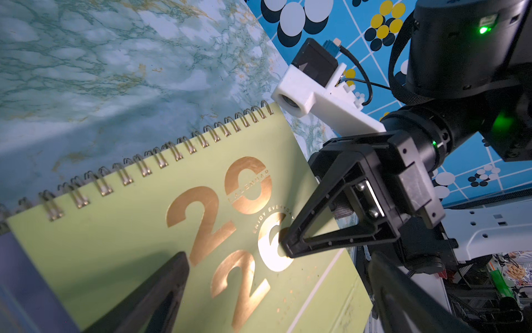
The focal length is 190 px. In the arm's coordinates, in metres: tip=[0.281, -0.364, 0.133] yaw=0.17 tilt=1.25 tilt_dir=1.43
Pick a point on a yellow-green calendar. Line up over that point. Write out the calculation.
Yellow-green calendar: pixel (207, 199)
Spot straight below the gripper: (230, 271)
Gap right in the picture ~ -0.026 m
Gap up in the picture ~ 0.037 m
Picture right, in the arm's axes = (cos(yaw), sin(yaw)) = (cos(0.17), sin(0.17)) = (0.986, 0.169)
Picture up, in the arm's axes = (-sin(yaw), cos(yaw)) = (-0.169, 0.986)
Move = gap right * picture right + gap up * picture up = -0.026 * (0.986, 0.169) + 0.037 * (-0.169, 0.986) = (-0.032, 0.032) m
Goal = tip + move = (0.281, -0.364) + (-0.032, 0.032) = (0.249, -0.332) m
Distance to move = sqrt((-0.032)**2 + 0.032**2) = 0.045 m
Already lined up (within 0.02 m)? 0.045 >= 0.02, so no
